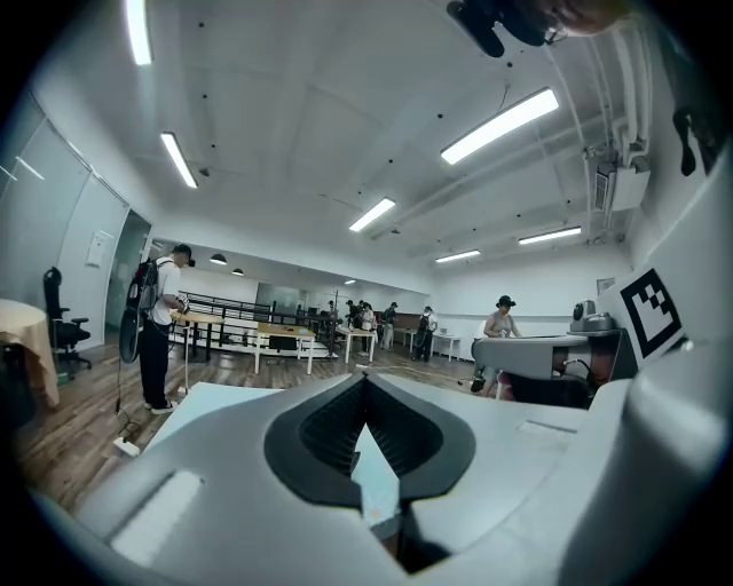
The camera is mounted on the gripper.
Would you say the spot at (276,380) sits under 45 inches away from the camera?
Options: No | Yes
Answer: No
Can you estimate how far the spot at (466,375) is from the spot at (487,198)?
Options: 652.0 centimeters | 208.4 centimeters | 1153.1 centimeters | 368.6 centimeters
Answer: 368.6 centimeters
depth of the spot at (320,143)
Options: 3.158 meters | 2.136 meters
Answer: 2.136 meters
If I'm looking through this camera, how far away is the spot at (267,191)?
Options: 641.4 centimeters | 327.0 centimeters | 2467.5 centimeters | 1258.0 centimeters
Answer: 327.0 centimeters
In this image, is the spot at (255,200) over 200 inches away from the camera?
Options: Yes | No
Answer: No
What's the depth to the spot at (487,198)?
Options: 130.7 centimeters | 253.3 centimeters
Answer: 253.3 centimeters
